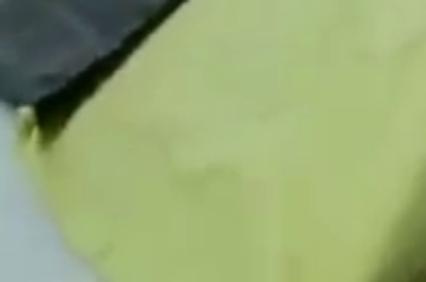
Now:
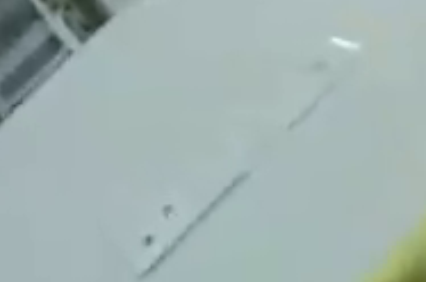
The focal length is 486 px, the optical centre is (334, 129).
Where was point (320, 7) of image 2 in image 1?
out of view
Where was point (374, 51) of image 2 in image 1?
out of view
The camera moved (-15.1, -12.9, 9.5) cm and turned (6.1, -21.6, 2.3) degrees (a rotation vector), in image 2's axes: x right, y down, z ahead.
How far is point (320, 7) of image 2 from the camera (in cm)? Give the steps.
In image 1: out of view, so can't triangulate
Depth ≈ 55.6 cm
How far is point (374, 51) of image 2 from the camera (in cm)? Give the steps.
In image 1: out of view, so can't triangulate
Depth ≈ 45.7 cm
